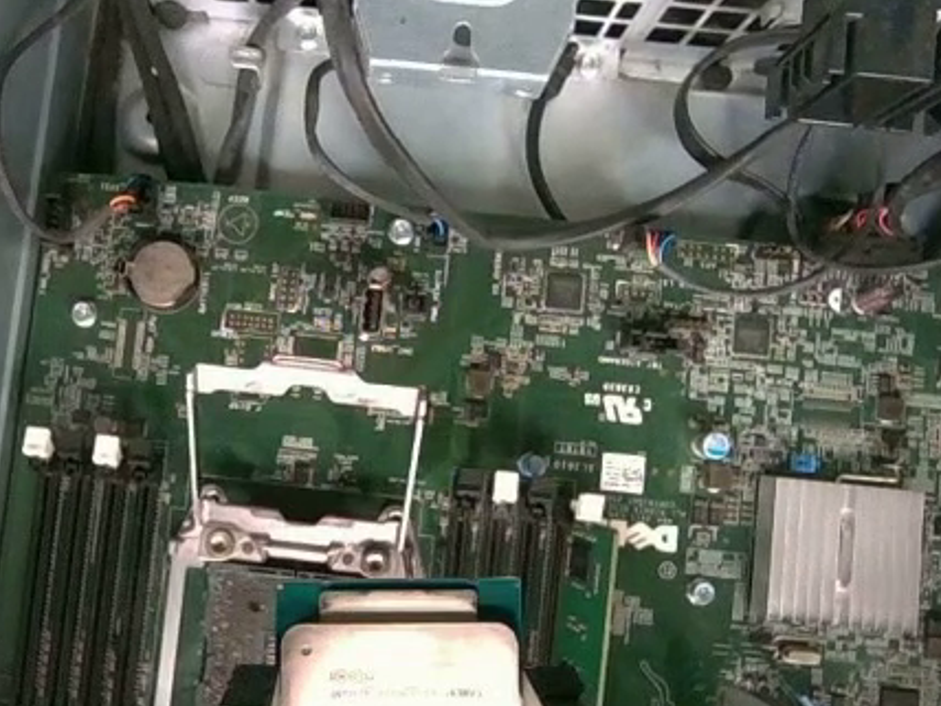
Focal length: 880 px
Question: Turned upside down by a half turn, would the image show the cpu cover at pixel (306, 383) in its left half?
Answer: No

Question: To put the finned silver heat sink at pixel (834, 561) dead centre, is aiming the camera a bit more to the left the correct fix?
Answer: No

